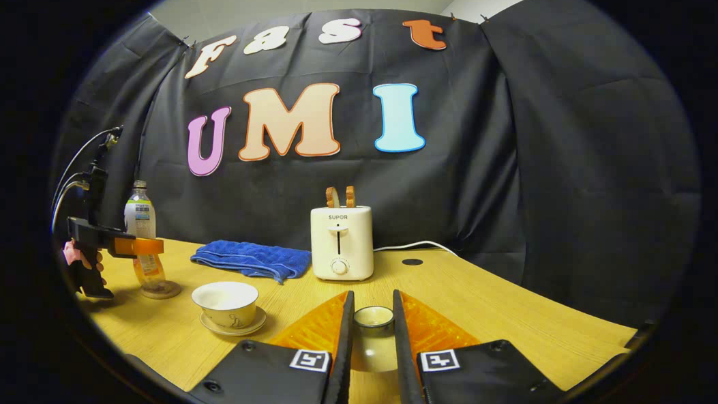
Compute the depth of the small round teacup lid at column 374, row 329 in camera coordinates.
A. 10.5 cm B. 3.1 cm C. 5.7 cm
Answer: A. 10.5 cm
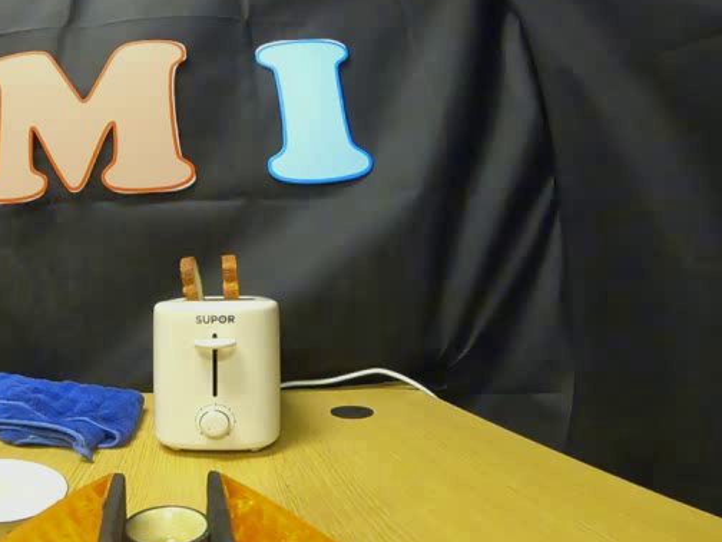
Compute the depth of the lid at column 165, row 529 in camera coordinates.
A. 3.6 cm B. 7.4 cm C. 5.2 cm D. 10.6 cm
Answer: D. 10.6 cm
